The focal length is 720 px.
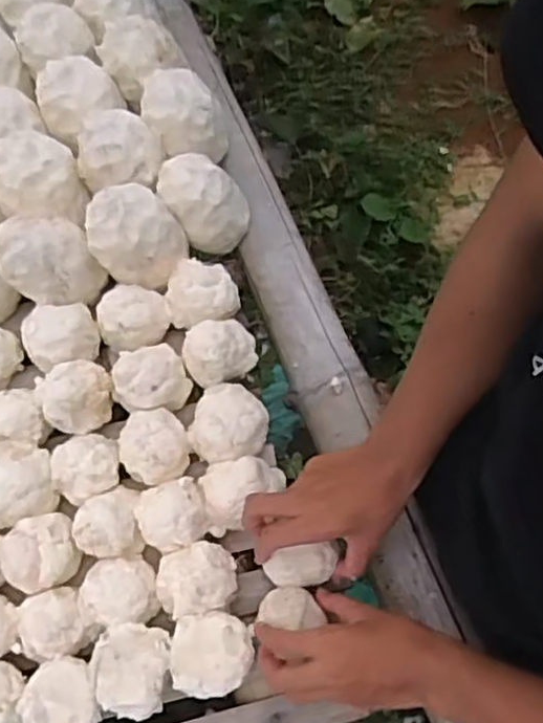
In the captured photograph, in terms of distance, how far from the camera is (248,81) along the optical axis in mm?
1570

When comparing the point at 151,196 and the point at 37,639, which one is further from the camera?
the point at 151,196

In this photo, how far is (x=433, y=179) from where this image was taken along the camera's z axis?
57.85 inches

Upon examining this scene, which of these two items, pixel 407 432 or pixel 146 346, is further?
pixel 146 346

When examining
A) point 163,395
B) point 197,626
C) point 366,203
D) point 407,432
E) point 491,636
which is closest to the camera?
point 491,636

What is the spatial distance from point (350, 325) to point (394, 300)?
0.330 ft

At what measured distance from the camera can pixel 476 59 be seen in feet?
4.99

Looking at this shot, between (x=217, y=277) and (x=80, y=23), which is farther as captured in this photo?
(x=80, y=23)

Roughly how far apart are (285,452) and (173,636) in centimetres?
74.1

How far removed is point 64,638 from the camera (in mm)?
633

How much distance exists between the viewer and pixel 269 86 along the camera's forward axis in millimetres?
1572

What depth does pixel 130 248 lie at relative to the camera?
710 mm

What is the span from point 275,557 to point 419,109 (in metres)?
1.16

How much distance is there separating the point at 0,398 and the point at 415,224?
97.9 cm

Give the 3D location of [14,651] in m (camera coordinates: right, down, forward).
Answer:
(-0.234, 0.265, 0.642)

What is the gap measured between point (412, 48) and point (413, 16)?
0.216 ft

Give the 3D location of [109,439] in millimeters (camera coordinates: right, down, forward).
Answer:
(-160, 79, 713)

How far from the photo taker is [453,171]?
146.8 cm

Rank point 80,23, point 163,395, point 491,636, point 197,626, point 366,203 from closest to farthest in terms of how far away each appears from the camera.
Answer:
point 491,636
point 197,626
point 163,395
point 80,23
point 366,203

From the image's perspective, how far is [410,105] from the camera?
1.52 metres

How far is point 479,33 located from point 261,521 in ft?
4.26

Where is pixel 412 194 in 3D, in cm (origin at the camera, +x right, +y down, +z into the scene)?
(28.5, -33.1, 146.8)

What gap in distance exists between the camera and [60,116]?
786 mm
